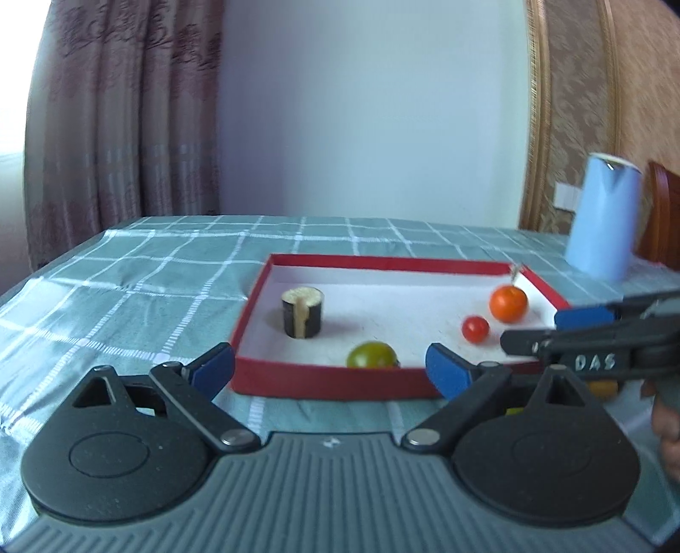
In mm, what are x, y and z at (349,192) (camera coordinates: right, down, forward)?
(66, -296, 1181)

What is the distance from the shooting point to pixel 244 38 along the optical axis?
1020 millimetres

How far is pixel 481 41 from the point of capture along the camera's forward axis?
84.9 cm

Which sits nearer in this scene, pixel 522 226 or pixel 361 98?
pixel 522 226

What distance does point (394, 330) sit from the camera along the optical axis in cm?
28.0

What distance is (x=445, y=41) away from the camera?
2.915 ft

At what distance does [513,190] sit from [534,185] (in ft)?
0.415

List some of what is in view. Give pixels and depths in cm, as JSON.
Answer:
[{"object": "red tray", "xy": [383, 260], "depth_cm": 36.1}]

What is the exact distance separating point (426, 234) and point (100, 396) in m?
0.586

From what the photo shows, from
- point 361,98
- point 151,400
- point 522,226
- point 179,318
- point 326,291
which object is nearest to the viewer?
point 151,400

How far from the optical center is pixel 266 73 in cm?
107.0

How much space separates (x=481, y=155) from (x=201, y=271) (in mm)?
1042

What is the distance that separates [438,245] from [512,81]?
2.883 feet

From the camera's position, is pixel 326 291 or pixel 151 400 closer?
pixel 151 400

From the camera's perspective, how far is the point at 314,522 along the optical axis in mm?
39

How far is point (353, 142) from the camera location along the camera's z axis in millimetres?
1110

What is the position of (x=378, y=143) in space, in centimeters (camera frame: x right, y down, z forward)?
(17.2, -46.7, 109.1)

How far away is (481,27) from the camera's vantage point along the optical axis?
32.49 inches
